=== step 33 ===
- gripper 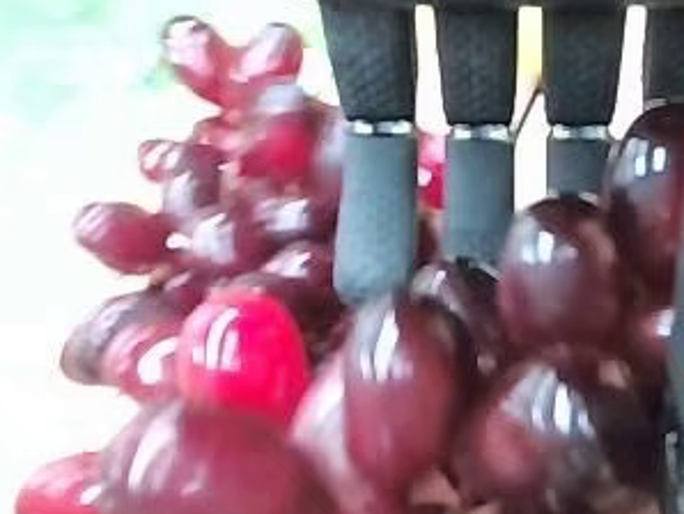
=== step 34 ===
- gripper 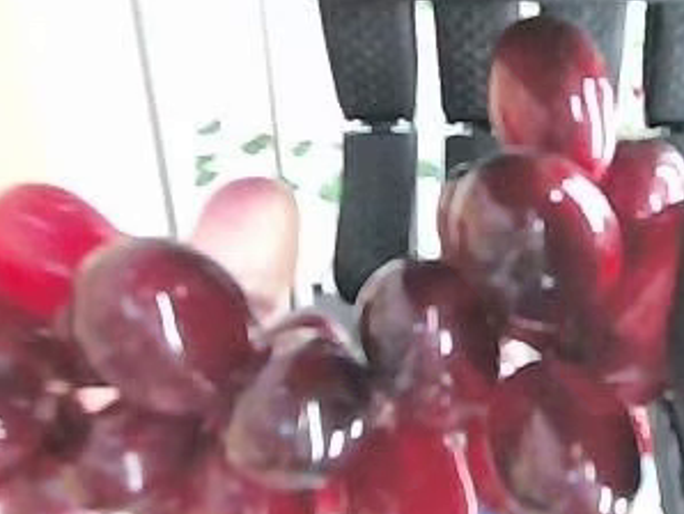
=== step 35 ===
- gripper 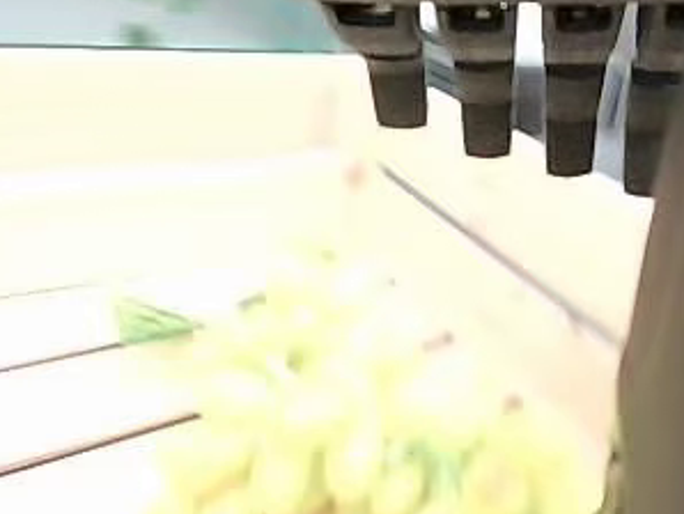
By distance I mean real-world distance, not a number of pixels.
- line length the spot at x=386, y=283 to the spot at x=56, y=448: 20.4 centimetres
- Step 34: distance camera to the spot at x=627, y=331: 9.2 centimetres
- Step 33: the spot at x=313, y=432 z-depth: 12.0 centimetres
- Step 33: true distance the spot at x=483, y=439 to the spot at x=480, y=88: 6.2 centimetres
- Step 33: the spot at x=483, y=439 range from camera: 10.7 centimetres
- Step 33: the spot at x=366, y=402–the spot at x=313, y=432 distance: 1.3 centimetres
